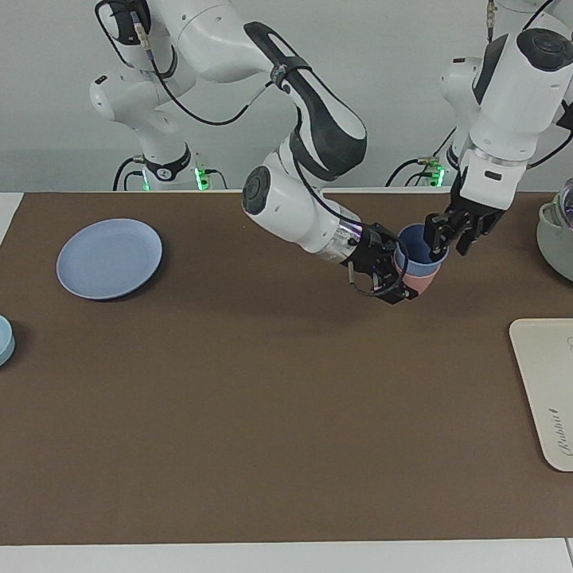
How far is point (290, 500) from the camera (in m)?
0.82
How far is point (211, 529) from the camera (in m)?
0.79
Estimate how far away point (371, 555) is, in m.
0.77
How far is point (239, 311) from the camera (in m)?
1.04
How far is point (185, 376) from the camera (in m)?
0.94
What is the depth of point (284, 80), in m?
0.70
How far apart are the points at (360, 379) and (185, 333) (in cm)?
36.6
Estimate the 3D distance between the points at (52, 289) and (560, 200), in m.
1.12
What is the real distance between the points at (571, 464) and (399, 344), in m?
0.37
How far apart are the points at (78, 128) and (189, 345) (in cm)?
121.5
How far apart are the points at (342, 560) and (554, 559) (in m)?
0.34
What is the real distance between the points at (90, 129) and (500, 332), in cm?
158.5
